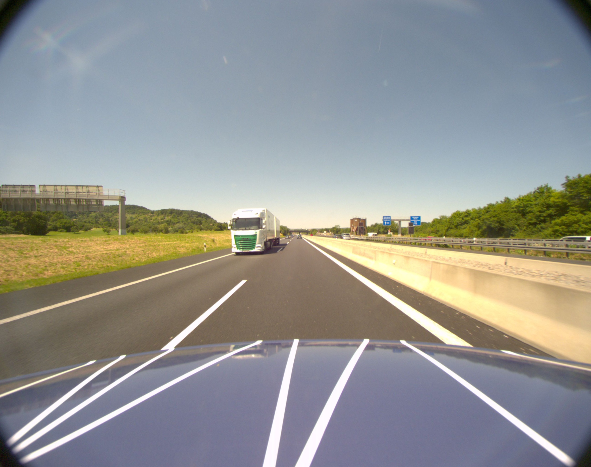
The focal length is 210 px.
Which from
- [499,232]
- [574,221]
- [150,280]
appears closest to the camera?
[150,280]

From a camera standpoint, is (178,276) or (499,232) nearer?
(178,276)

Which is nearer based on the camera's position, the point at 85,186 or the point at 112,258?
the point at 112,258

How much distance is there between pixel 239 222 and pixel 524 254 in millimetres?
23784

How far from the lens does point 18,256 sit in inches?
450

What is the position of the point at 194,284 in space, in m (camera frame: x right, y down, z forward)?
(-3.63, 1.73, 7.36)

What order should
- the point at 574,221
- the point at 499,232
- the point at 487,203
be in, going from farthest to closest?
the point at 487,203
the point at 499,232
the point at 574,221

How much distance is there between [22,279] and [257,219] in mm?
12173

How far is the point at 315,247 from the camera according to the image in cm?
2413

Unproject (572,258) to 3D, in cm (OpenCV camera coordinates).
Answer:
(2026, 168, 1523)

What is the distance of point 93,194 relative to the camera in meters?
32.9

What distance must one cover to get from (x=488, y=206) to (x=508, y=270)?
2843 inches

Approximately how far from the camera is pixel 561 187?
38.1 m

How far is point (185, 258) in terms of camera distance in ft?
53.3

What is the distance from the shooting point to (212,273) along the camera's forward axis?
9.44 meters

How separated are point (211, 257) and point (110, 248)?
8384 millimetres

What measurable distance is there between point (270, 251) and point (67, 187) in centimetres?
3673

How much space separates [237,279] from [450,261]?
7.78m

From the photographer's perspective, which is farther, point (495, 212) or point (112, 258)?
point (495, 212)

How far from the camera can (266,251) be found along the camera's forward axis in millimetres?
18360

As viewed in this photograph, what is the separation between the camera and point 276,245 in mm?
28717

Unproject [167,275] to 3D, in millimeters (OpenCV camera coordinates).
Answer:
(-5781, 1763, 9247)

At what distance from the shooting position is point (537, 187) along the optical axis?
155 feet
